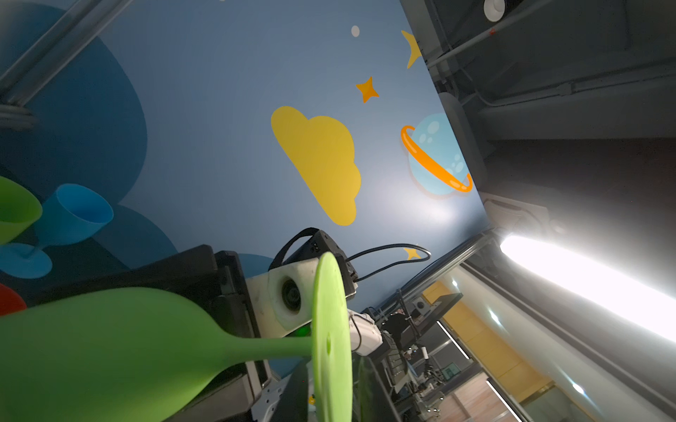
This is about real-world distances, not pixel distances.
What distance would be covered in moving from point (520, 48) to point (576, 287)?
113.90 inches

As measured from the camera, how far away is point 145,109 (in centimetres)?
56.1

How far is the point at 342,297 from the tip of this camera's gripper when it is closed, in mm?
45

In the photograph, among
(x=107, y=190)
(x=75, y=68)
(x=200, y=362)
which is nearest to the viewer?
(x=200, y=362)

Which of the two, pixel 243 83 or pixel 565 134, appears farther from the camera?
pixel 565 134

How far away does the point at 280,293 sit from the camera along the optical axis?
0.167 m

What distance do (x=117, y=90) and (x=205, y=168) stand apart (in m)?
0.226

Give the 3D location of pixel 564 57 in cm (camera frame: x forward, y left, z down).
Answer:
(207.7, -201.3, -145.0)

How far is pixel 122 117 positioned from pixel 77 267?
33.1cm

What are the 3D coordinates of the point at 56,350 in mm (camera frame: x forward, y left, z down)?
(83, 97, 37)

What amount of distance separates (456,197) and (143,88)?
896 millimetres

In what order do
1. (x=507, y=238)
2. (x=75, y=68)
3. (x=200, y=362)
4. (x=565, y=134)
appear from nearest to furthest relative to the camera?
(x=200, y=362), (x=75, y=68), (x=507, y=238), (x=565, y=134)

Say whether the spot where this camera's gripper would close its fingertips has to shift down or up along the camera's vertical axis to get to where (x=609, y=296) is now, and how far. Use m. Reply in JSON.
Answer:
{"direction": "down", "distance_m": 0.065}

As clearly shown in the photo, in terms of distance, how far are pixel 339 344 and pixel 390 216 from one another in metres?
0.681

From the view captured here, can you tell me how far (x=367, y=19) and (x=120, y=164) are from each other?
690 millimetres

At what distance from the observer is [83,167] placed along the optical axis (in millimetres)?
578

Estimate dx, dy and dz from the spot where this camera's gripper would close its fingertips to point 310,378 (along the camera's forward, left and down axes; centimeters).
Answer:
(0.4, 0.8, 0.4)

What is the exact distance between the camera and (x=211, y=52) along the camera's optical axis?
1.792 ft

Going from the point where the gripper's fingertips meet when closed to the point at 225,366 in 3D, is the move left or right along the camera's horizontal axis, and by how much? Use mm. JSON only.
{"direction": "left", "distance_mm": 45}

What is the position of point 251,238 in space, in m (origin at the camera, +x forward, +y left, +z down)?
(0.708, 0.243, 0.012)

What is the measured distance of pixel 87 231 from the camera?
0.430m

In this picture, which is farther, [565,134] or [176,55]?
[565,134]

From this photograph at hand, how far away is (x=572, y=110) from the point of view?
1.786 meters

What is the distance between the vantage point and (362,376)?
0.088 metres

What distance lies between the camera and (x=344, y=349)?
12.0 centimetres

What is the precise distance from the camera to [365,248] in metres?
0.786

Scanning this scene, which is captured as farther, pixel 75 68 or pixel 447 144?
pixel 447 144
